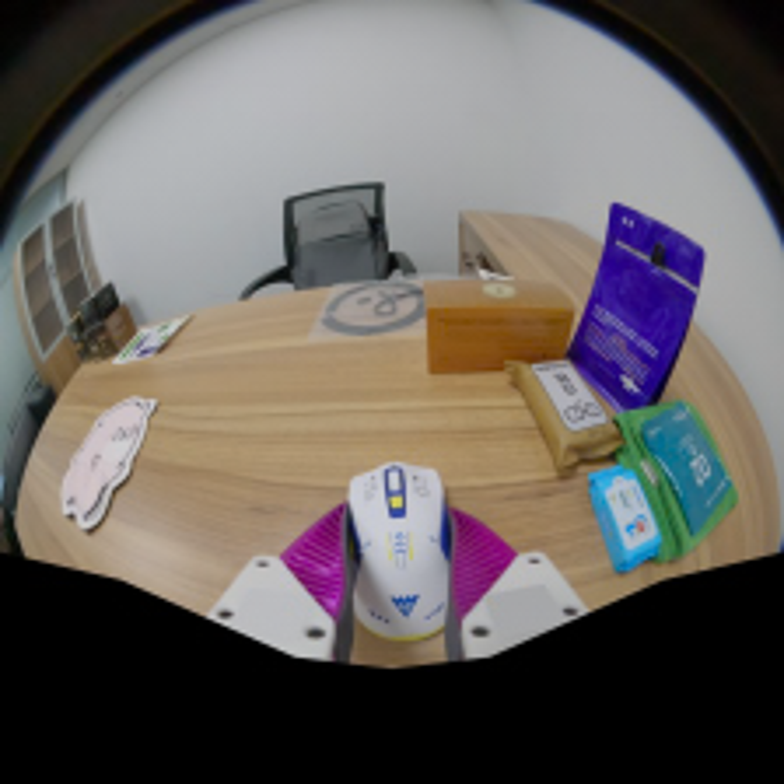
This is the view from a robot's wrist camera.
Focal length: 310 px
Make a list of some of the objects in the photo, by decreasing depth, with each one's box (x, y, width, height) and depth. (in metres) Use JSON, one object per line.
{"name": "black office chair", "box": [242, 182, 174, 119], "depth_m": 0.975}
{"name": "gray smiley face mat", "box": [312, 280, 112, 60], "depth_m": 0.433}
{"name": "wooden box", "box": [424, 280, 150, 94], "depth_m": 0.274}
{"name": "brown paper package", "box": [504, 360, 119, 116], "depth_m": 0.197}
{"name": "blue wipes packet", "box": [588, 466, 74, 108], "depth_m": 0.138}

